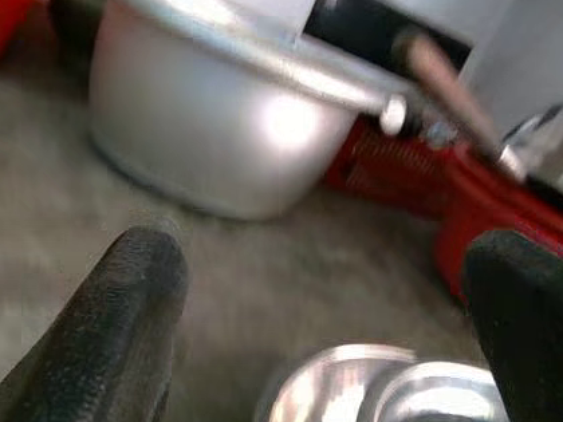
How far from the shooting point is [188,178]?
360 millimetres

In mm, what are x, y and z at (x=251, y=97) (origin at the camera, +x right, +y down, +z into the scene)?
(-18, -69, 325)

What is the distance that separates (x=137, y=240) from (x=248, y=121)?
0.252m

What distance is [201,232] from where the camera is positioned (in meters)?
0.354

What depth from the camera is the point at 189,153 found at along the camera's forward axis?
0.349 m

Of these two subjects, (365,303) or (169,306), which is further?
(365,303)

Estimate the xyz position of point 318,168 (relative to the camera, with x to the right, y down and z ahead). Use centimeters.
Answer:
(2.8, -3.1, 39.9)

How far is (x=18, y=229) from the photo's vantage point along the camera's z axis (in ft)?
0.883

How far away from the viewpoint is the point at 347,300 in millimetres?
353

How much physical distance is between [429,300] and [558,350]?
35.2cm

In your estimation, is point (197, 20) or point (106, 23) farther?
point (106, 23)

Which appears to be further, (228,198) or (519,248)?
(228,198)

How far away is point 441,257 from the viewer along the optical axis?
44.5cm

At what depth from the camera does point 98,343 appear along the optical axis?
0.063 metres

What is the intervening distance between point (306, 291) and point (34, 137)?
21.6 cm

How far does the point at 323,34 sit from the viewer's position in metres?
0.741

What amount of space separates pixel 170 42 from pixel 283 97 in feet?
0.242
